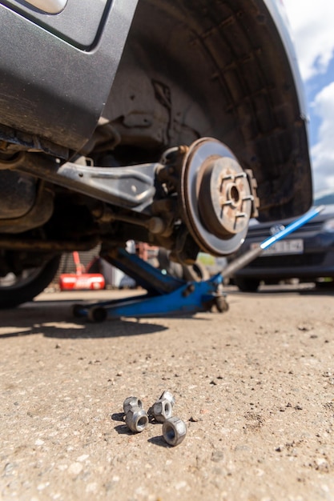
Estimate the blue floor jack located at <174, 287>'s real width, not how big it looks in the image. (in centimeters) 28.8cm.
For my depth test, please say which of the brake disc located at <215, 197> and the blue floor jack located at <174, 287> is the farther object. The blue floor jack.
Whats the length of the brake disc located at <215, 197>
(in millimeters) 290mm.
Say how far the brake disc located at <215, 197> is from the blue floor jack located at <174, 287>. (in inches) 19.6in.
